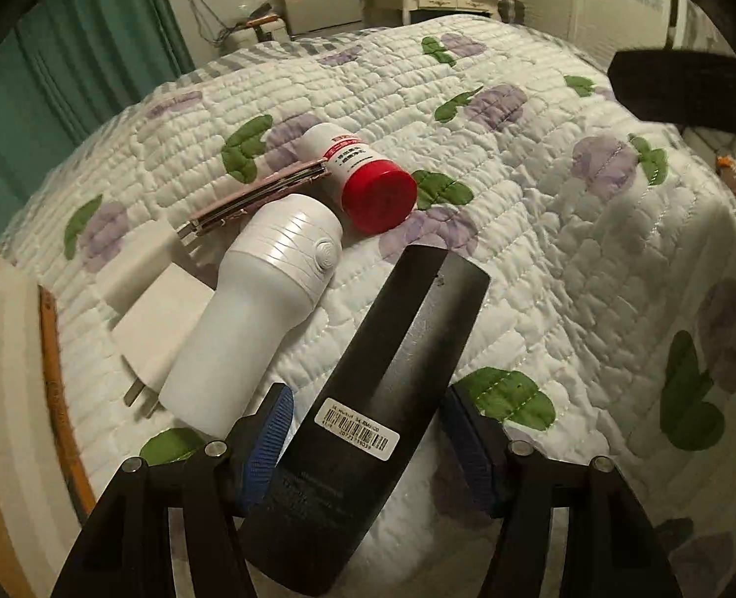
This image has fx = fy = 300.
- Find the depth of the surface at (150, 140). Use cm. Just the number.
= 14.6
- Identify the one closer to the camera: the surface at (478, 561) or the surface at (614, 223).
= surface at (478, 561)
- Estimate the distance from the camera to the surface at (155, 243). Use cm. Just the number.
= 12.4
